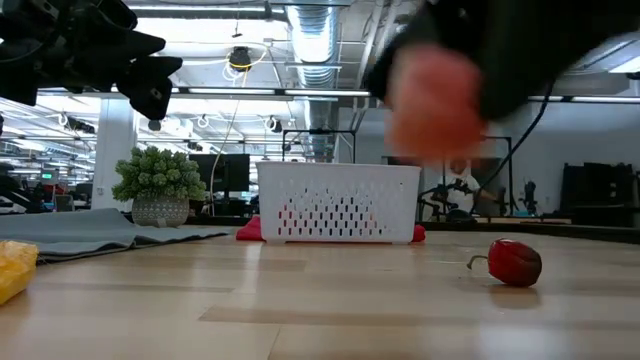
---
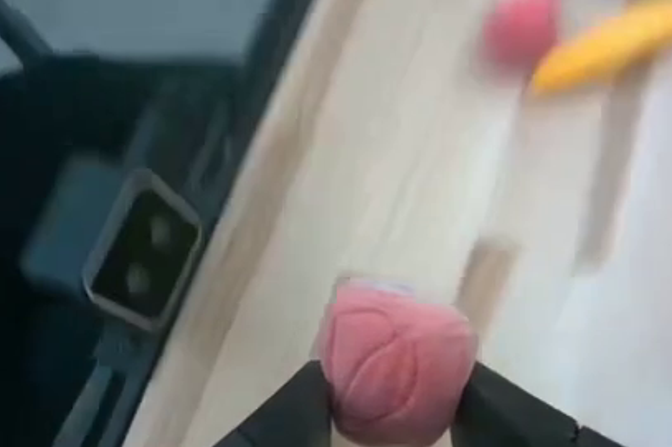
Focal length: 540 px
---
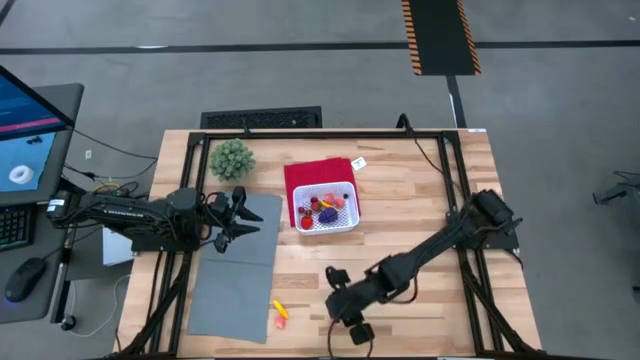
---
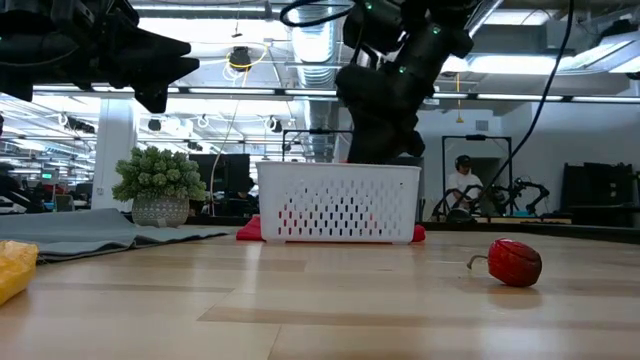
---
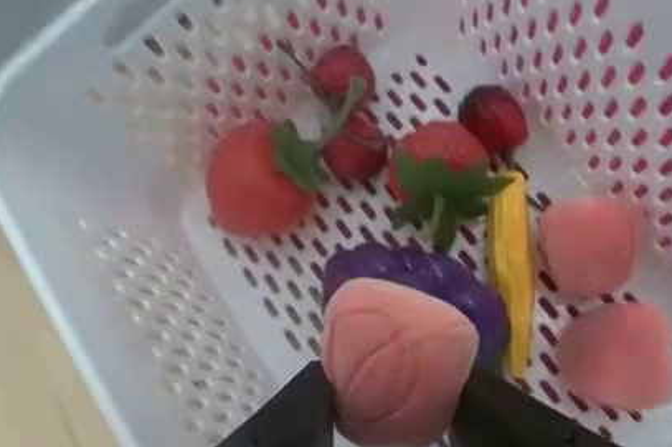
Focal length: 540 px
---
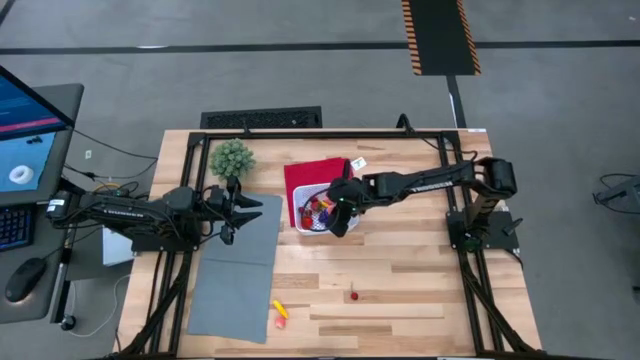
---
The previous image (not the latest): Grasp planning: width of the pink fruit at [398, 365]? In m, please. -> about 0.026 m
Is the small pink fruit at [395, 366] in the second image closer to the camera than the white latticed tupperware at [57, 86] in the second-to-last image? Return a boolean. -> true
